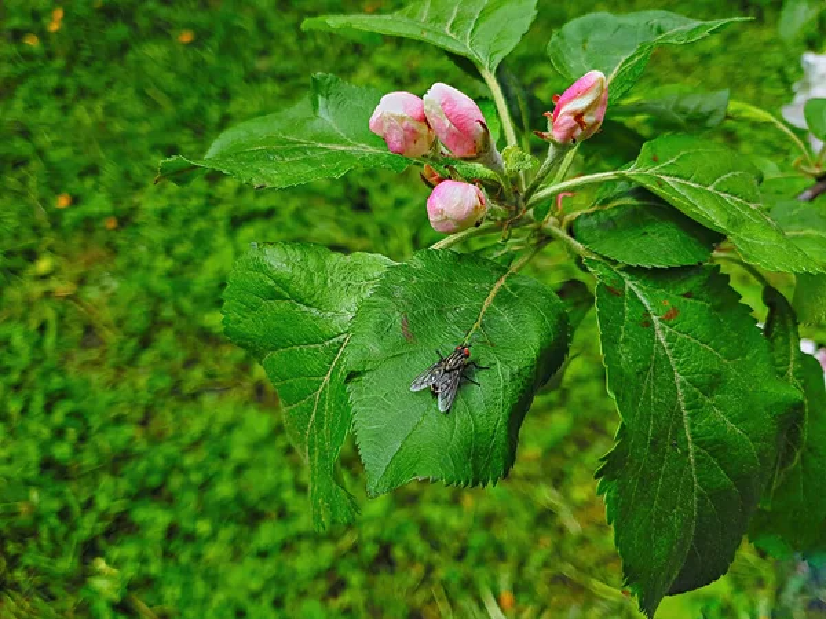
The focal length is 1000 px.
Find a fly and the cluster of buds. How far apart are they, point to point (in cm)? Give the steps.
Fly: pixel (446, 376), depth ≈ 17.3 cm
Cluster of buds: pixel (472, 138), depth ≈ 18.8 cm
Offset across the image ≈ 4.4 cm
Depth offset = 18.8 - 17.3 = 1.5 cm
Total distance = √(offset across the image² + depth offset²) = √(4.4² + 1.5²) = 4.6 cm
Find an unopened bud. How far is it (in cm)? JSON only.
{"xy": [457, 121], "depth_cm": 18.5}
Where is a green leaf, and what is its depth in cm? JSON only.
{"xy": [303, 348], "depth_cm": 20.2}
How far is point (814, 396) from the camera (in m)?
0.22
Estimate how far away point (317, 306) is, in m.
0.20
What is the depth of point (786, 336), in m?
0.22
